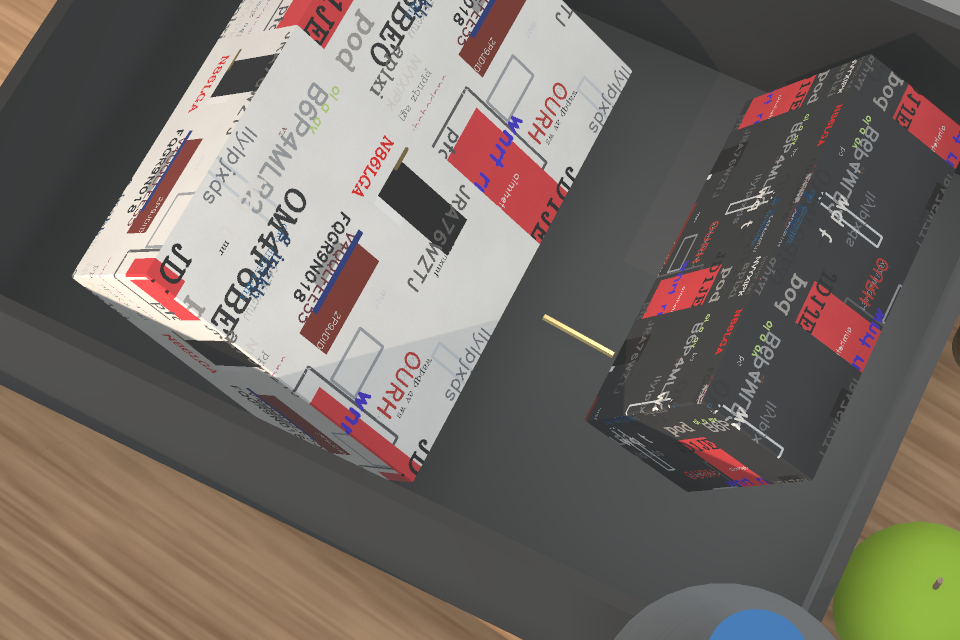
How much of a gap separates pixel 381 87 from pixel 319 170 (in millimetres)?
48

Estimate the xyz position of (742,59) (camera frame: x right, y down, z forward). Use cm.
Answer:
(12.5, -12.4, 100.9)

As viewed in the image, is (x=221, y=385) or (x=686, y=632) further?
(x=221, y=385)

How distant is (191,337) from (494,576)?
15.7 cm

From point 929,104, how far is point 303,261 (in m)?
0.279

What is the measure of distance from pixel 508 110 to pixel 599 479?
0.170m

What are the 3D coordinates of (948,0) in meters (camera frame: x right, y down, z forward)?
(0.353, -0.241, 1.596)

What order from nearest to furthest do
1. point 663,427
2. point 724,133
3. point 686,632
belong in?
point 686,632
point 663,427
point 724,133

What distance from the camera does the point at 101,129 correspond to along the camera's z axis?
1001 millimetres

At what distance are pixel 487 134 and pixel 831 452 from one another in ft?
0.694

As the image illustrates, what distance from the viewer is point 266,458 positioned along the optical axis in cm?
86.1

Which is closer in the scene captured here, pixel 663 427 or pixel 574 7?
pixel 663 427

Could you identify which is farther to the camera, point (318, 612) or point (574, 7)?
point (574, 7)

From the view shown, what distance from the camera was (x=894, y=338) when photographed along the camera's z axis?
97.6 centimetres

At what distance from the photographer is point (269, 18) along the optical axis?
88.9 cm

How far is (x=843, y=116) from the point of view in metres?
0.894

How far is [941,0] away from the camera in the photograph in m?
1.602

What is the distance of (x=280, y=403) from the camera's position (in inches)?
35.04

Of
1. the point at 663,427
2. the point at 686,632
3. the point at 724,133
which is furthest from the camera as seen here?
the point at 724,133

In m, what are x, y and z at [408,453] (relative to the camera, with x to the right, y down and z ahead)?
(-0.030, 0.057, 0.901)

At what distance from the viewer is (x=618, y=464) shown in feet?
3.127

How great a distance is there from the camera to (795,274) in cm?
87.3

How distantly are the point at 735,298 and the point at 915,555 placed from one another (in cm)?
12.9
